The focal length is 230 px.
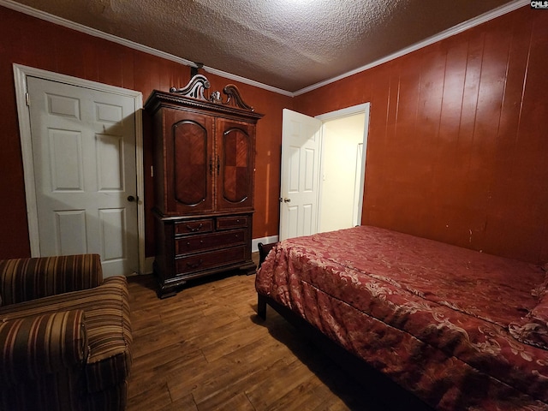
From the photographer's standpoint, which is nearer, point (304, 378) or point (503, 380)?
point (503, 380)

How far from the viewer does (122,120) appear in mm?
2500

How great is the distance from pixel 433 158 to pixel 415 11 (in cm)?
125

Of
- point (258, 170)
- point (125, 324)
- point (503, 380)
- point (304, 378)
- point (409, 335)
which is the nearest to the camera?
point (503, 380)

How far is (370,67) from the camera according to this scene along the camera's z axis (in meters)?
2.73

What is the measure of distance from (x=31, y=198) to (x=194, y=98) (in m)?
1.77

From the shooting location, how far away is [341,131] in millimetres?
4070

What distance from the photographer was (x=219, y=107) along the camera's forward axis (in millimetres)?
2418

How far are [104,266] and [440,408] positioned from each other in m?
3.02

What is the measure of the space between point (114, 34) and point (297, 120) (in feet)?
6.97

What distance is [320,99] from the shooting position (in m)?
3.37

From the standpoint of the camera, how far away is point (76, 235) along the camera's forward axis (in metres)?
2.39

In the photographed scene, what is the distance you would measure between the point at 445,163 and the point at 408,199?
0.48 metres

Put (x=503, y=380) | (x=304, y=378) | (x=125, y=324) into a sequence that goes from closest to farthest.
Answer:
(x=503, y=380), (x=125, y=324), (x=304, y=378)

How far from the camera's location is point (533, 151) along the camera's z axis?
1737 mm

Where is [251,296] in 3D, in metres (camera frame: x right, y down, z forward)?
(-0.23, 0.93, 2.36)

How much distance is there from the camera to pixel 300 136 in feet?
10.4

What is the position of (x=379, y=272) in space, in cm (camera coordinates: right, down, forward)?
(61, 39, 134)

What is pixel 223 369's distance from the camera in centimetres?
148

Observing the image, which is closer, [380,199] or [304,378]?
[304,378]

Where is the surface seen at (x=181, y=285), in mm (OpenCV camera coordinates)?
(-950, 827, 2395)

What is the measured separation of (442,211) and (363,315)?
164cm

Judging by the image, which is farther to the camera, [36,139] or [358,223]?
[358,223]
